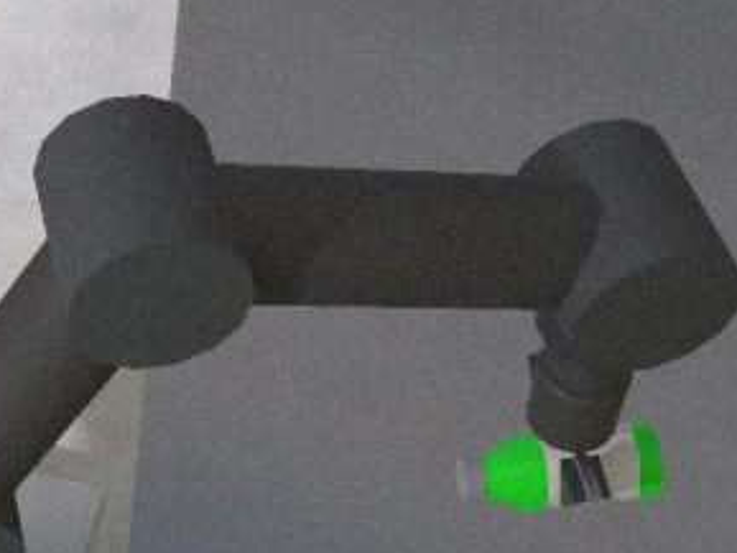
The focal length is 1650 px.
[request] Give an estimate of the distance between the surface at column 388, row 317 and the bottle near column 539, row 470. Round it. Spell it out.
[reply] One hundred eleven centimetres.
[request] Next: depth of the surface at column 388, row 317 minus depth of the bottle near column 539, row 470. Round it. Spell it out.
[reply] One hundred ten centimetres.
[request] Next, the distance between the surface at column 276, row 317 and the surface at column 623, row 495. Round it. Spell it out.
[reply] One hundred ten centimetres.
